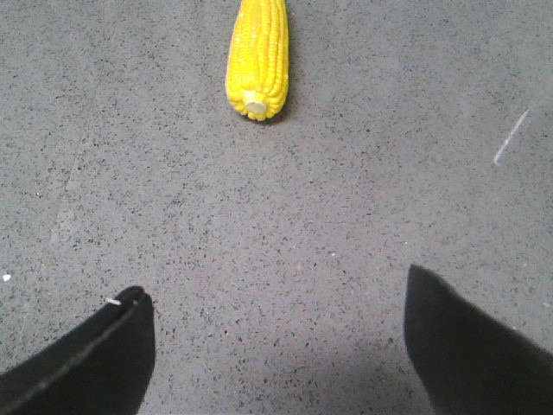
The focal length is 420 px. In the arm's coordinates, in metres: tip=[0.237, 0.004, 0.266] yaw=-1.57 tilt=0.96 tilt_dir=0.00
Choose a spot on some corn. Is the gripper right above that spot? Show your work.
Corn: at (256, 82)
Going straight down, the gripper lands at: (285, 407)
Error right in the picture ~ -0.018 m
Error up in the picture ~ 0.221 m
Picture right, in the arm's axes = (cos(yaw), sin(yaw)) = (cos(-1.57), sin(-1.57)) = (0.001, -1.000)
Picture up, in the arm's axes = (-sin(yaw), cos(yaw)) = (1.000, 0.001)
Move = error right * picture right + error up * picture up = -0.018 * (0.001, -1.000) + 0.221 * (1.000, 0.001) = (0.221, 0.018) m
Target = tip + move = (0.237, 0.004) + (0.221, 0.018) = (0.458, 0.022) m
Length of the move = sqrt(0.221**2 + 0.018**2) = 0.222 m
Lined up (within 0.02 m)? 0.222 >= 0.02, so no
